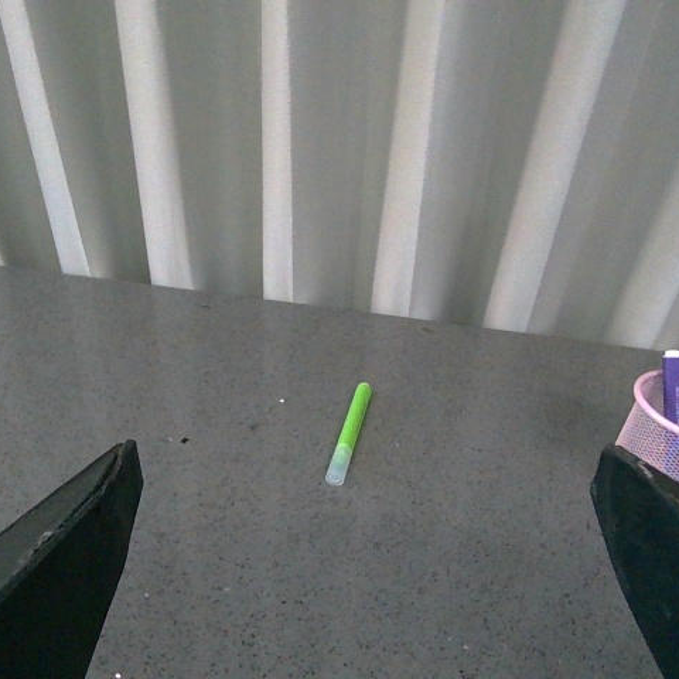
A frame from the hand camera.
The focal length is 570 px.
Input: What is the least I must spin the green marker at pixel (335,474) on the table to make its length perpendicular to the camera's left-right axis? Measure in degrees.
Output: 11
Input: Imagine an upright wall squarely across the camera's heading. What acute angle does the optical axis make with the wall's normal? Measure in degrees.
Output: 31
